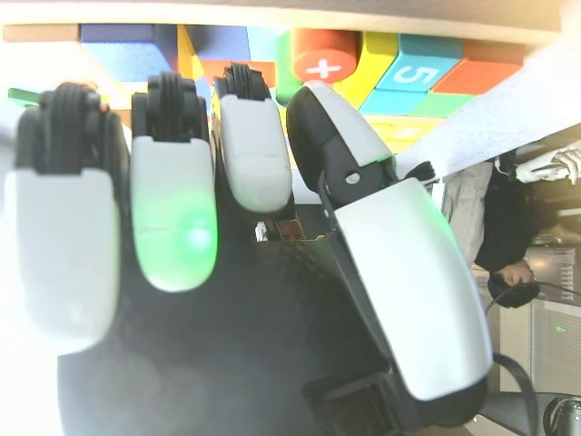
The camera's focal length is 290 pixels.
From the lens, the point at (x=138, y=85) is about 14.2 cm away.
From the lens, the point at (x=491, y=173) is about 134.4 cm away.
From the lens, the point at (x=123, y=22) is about 10.7 cm away.
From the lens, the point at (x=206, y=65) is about 17.8 cm away.
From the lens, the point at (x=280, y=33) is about 14.7 cm away.
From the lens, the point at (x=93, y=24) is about 10.7 cm away.
